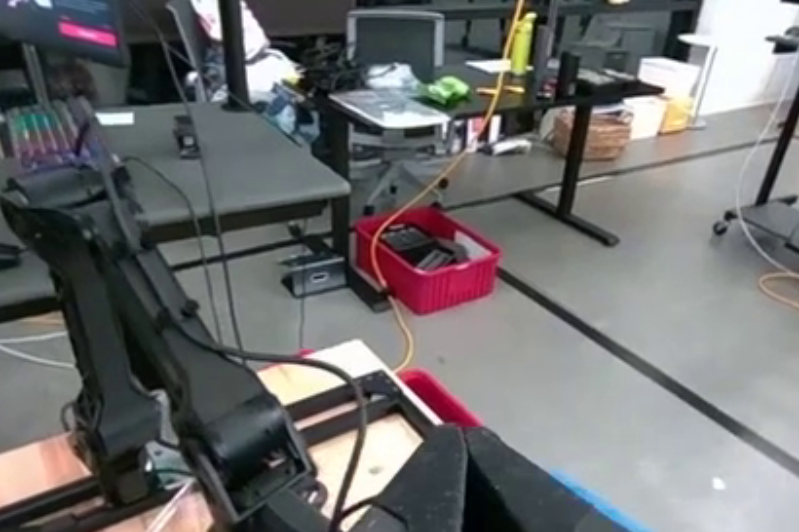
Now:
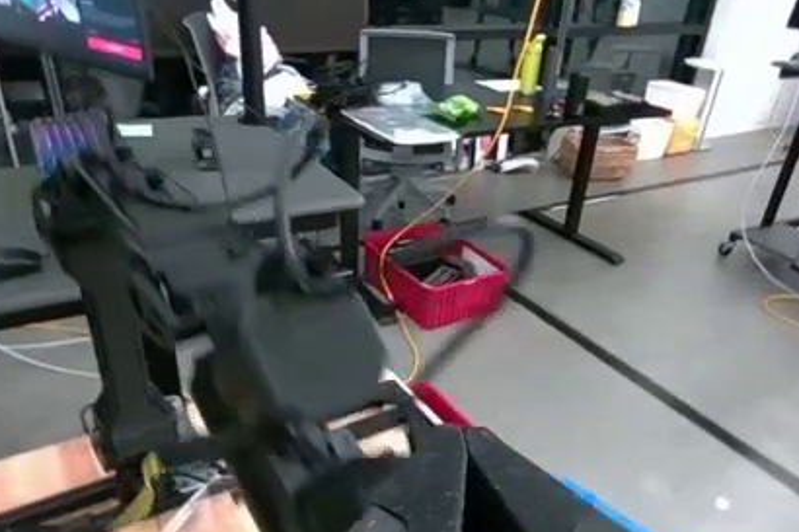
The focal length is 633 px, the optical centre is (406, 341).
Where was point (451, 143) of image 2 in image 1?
[441, 125]
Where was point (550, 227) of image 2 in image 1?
[543, 208]
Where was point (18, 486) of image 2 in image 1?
[0, 486]
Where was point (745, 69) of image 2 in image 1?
[739, 44]
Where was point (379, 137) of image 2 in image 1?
[367, 121]
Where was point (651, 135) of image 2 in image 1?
[645, 113]
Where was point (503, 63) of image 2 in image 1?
[494, 43]
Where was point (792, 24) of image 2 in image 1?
out of view
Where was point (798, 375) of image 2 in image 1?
[793, 354]
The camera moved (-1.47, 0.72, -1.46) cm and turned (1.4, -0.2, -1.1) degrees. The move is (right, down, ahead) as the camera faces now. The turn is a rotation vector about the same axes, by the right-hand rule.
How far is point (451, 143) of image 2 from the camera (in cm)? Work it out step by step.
In image 1: (441, 125)
Lens distortion: small
Corrected for the turn = (441, 125) rotated by (-1.4, 0.2, 1.1) degrees = (447, 143)
Parallax in x = 447 − 451 = -4 px, too small to triangulate
Estimated depth ≈ 225.0 cm
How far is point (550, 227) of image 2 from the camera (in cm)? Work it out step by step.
In image 1: (543, 208)
Lens distortion: small
Corrected for the turn = (543, 208) rotated by (-1.4, 0.2, 1.1) degrees = (547, 227)
Parallax in x = 547 − 550 = -3 px, too small to triangulate
Estimated depth ≈ 353.2 cm
